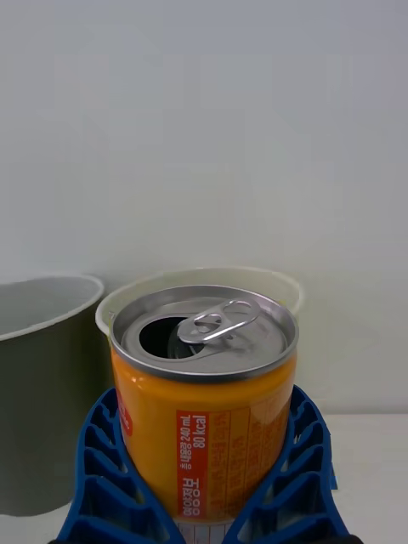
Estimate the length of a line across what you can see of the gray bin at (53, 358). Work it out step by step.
Actual span ≈ 27.6 cm
Edge pixels: (55, 277), (55, 507)
Apparent span = 507 - 277 = 230 px
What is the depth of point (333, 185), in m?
0.384
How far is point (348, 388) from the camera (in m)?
0.472
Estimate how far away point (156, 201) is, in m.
0.412
